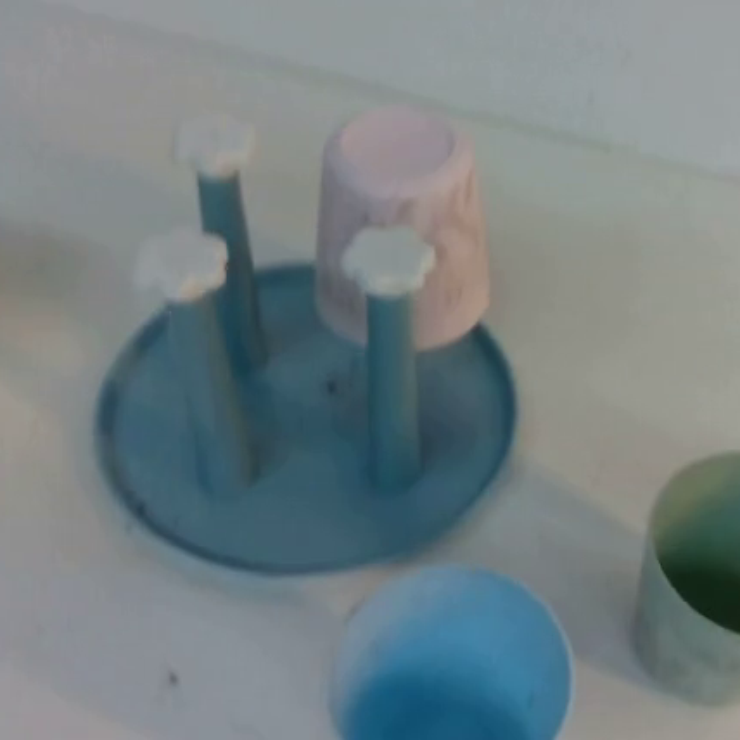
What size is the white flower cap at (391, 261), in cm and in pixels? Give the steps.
Actual span ≈ 3.2 cm
Opposite edges: (341, 261), (434, 261)
Span in pixels = 434 - 341 = 93 px
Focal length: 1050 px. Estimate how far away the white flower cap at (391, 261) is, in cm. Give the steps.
Depth = focal length · actual span / span in pixels = 1050 · 3.2 / 93 = 36.1 cm
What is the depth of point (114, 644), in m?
0.408
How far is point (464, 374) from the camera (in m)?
0.518
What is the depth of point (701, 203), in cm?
62.7
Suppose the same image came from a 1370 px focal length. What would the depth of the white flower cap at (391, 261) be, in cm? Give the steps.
Depth = focal length · actual span / span in pixels = 1370 · 3.2 / 93 = 47.1 cm
